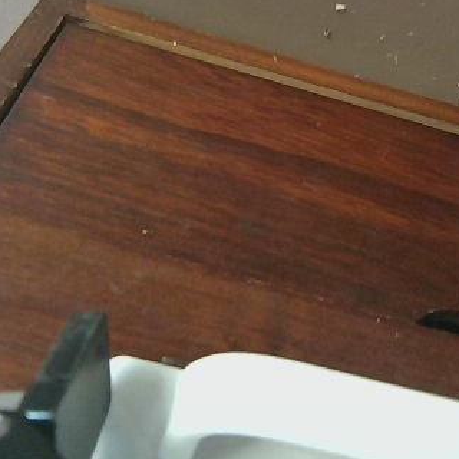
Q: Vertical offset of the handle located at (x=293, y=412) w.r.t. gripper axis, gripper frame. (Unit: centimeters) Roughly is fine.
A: 3 down
